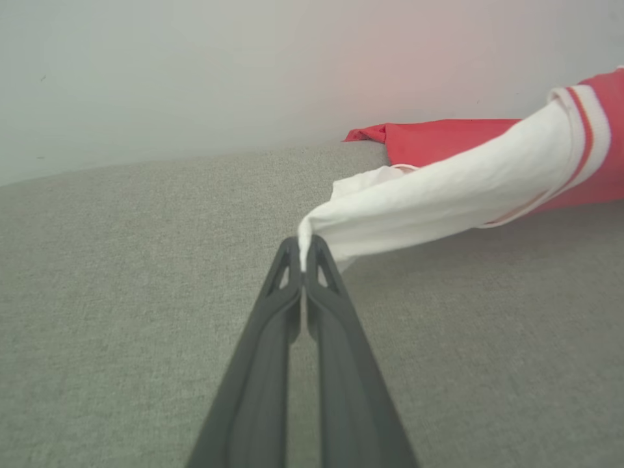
How far does the wall at (160, 77) sit from the surface at (551, 298)?
(A) 46.7cm
(B) 77.1cm
A
How far does the surface at (528, 303) sit from the surface at (400, 327)?
(A) 1.1cm
(B) 2.1cm
(C) 8.1cm
(D) 4.1cm
C
How far does the surface at (294, 130) sit from the surface at (377, 312)?
(A) 89.9cm
(B) 36.4cm
(C) 57.2cm
B
How far does the surface at (158, 34) sit from the surface at (129, 131)?
(A) 14.1cm
(B) 9.5cm
A
Report the depth value at the wall at (160, 77).
(A) 18.5cm
(B) 40.0cm
B
Quick one: how much further out is the surface at (294, 130) than the surface at (528, 303)?
(A) 29.4cm
(B) 57.5cm
A
